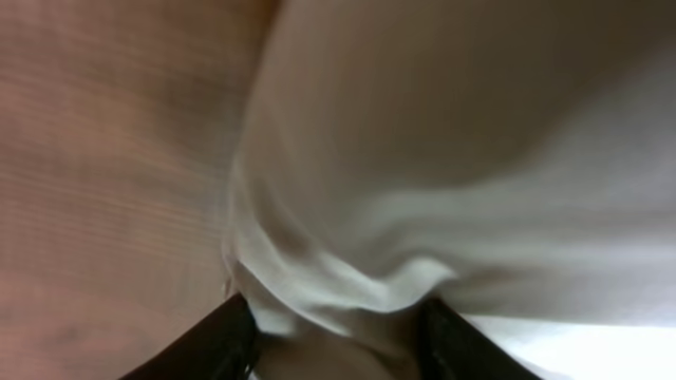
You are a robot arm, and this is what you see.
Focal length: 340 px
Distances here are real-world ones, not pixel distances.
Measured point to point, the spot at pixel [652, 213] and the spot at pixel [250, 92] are 11.3 cm apart.
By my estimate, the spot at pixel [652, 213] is 9.4 cm from the camera.
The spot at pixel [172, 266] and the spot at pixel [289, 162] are 6.4 cm apart.
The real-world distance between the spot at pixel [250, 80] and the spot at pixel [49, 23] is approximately 4.8 cm.
